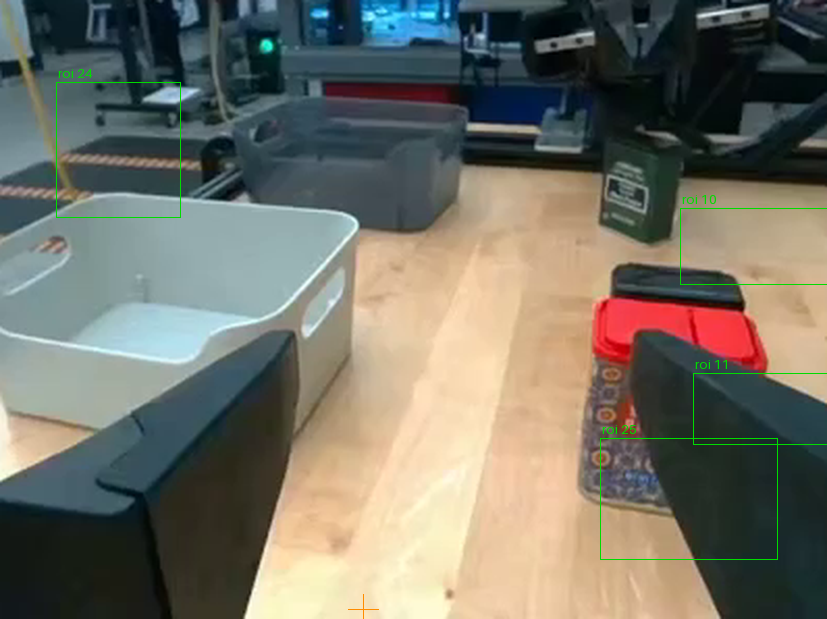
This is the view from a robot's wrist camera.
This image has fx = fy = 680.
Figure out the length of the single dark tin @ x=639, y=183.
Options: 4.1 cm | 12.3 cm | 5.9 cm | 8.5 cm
8.5 cm
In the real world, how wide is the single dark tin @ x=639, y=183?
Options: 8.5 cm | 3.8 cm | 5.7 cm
5.7 cm
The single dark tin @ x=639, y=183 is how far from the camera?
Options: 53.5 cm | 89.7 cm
53.5 cm
